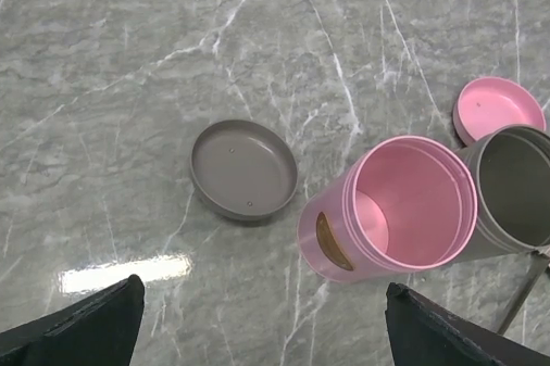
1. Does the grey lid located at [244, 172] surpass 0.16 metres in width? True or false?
false
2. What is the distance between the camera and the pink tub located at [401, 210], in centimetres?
44.1 centimetres
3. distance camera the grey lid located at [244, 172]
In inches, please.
17.6 inches
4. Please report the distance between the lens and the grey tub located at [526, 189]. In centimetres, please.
40.0 centimetres
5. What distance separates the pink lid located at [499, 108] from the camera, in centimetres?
53.9 centimetres
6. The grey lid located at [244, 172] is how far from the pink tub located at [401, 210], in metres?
0.169 metres
